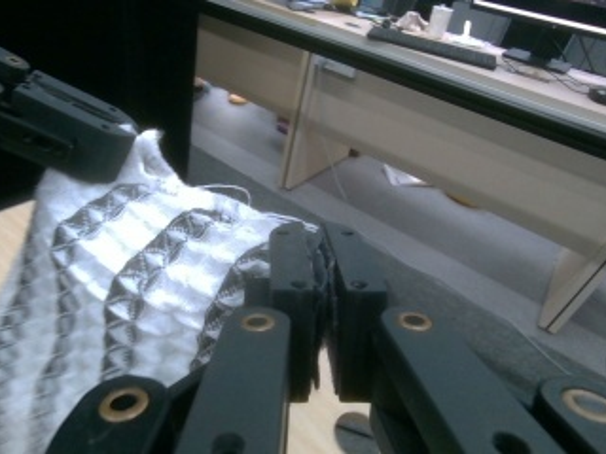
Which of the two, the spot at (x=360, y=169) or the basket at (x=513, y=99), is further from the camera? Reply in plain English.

I don't see the basket anywhere in the frame.

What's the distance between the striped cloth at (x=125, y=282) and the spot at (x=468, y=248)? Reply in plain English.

Looks like 192 cm.

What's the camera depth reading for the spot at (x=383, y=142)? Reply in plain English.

That's 163 cm.

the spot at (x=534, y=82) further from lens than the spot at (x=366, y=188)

No.

